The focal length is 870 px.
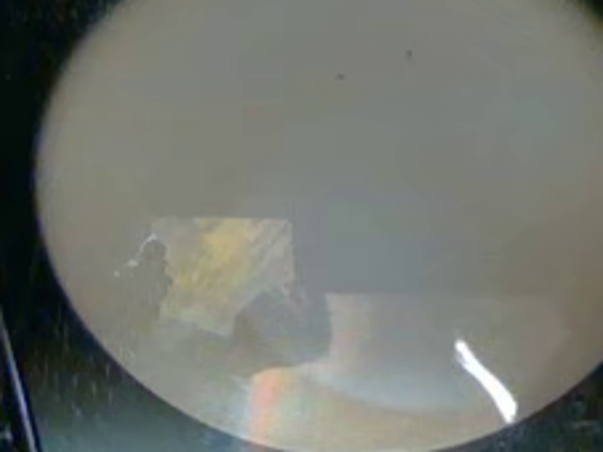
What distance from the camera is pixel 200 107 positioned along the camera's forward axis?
0.237 ft

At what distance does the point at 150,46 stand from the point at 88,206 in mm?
16

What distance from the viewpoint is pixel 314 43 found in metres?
0.068

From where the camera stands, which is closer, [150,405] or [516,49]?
[516,49]

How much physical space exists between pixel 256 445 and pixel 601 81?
5.0 centimetres

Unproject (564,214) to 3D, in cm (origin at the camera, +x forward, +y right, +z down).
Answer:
(7.5, 2.3, -0.1)

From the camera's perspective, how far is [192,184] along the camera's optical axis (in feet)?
0.249

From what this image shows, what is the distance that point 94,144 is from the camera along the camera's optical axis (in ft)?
0.245

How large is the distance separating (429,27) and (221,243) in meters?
0.027

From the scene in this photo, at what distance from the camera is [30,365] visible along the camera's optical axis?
3.45 inches

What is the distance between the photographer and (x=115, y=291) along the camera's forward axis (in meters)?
0.082

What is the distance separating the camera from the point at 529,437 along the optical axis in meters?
0.087

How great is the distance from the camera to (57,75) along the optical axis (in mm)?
72

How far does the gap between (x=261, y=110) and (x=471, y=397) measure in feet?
0.116

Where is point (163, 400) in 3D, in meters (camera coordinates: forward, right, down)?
(0.089, -0.013, 0.017)

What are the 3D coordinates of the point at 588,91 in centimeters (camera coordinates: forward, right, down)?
(6.9, 2.4, -1.1)

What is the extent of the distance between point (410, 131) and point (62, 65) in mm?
29

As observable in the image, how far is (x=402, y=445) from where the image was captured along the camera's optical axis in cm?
8.9
